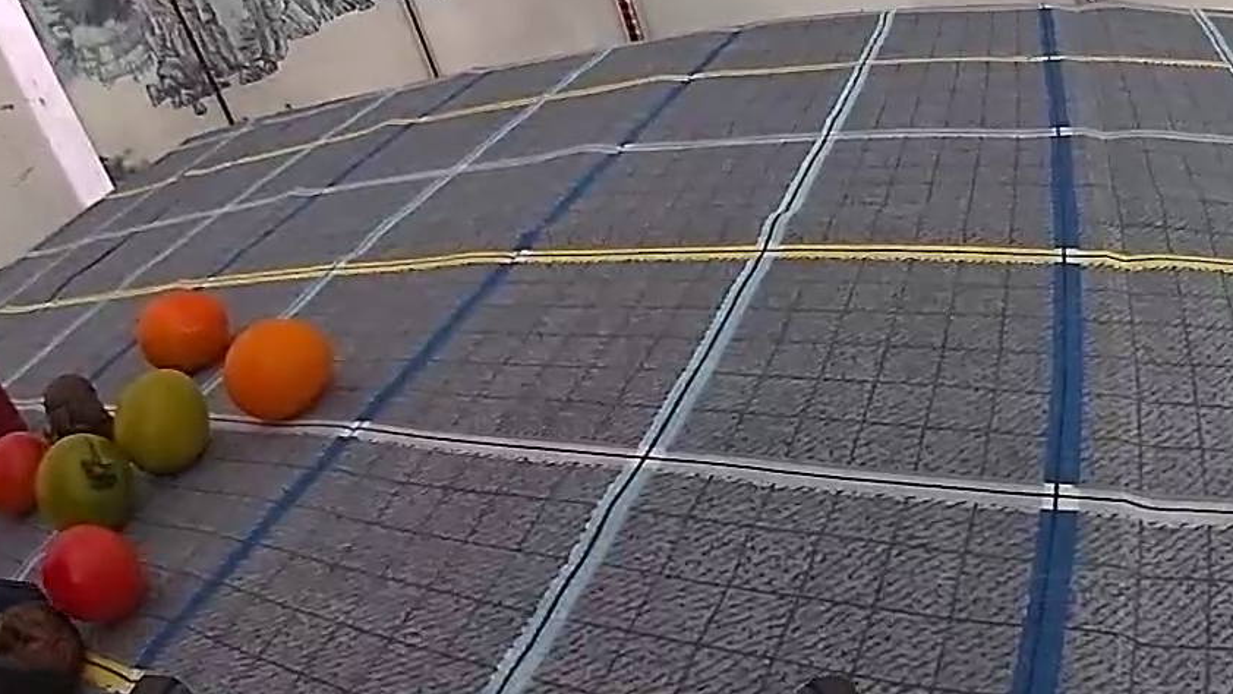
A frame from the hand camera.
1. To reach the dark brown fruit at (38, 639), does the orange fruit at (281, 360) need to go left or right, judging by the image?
left
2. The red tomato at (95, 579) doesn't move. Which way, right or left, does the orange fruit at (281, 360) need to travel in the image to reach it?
left
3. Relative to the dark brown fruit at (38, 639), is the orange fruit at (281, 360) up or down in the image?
up
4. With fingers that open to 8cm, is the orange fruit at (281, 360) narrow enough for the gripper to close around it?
yes
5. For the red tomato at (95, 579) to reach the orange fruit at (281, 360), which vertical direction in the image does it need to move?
up
